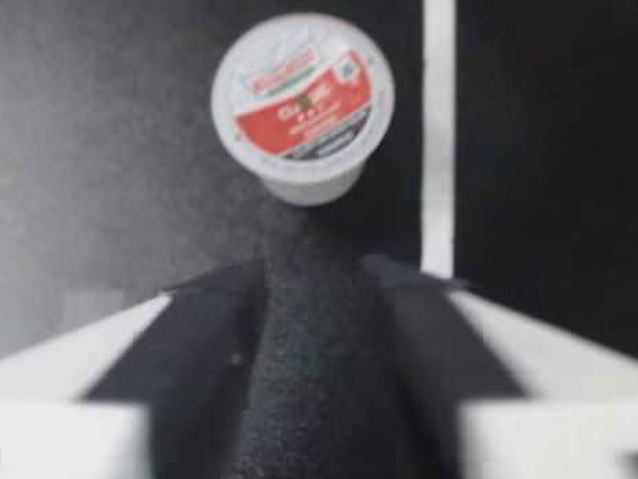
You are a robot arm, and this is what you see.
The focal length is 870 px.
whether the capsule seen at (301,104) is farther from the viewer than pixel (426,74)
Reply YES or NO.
NO

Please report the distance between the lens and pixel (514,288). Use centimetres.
26.4

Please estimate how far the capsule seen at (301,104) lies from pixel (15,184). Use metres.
0.101

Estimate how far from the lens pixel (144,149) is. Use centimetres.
28.1

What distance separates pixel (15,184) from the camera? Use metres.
0.280

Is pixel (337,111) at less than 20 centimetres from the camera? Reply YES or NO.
NO

